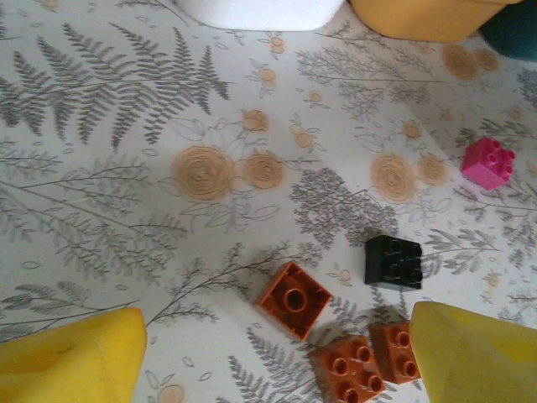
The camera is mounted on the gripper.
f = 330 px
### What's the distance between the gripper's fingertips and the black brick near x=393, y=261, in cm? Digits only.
14.1

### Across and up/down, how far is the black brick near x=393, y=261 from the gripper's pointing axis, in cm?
right 7.7, then down 5.5

